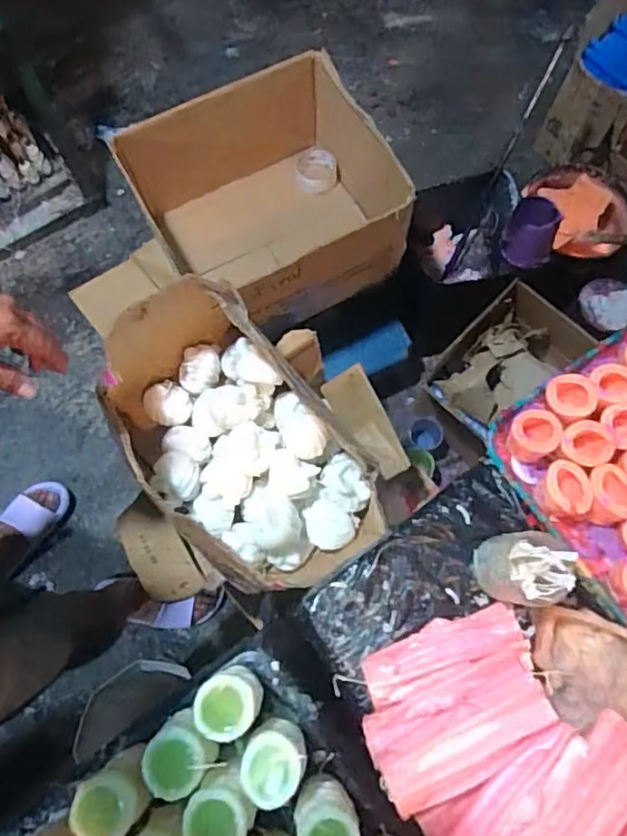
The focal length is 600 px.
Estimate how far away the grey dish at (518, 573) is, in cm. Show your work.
Opposite edges: (472, 569), (576, 569)
Physical span: about 10.2 cm
Span in the image = 576 - 472 = 104 px
Depth = focal length * physical span / span in the image = 600 * 10.2 / 104 = 58.8 cm
